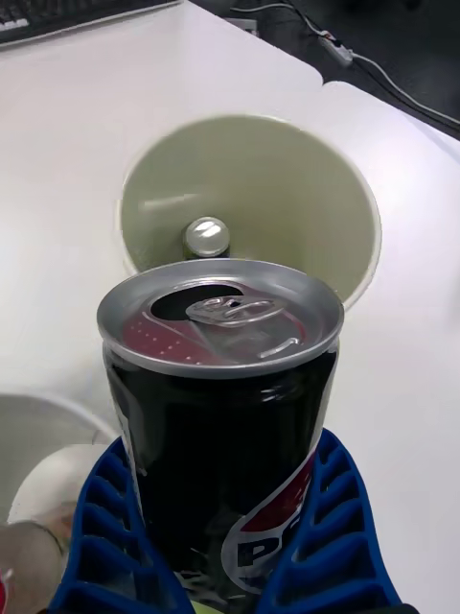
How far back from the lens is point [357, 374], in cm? 49.1
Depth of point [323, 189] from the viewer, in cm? 35.2
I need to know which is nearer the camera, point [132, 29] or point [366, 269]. point [366, 269]
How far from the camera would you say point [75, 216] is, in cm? 53.8
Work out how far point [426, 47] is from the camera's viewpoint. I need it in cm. 211.2
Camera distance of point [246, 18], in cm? 217.8
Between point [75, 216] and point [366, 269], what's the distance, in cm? 42.6
